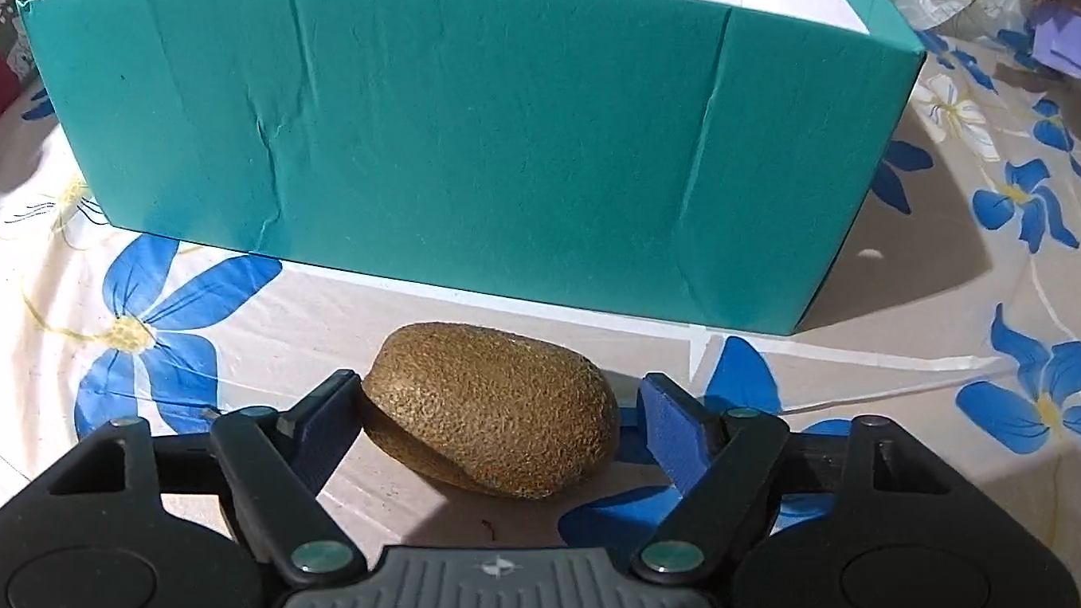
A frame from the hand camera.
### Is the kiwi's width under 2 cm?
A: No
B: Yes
A

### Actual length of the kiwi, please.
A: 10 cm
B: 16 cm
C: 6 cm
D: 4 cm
C

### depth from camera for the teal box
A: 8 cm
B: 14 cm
B

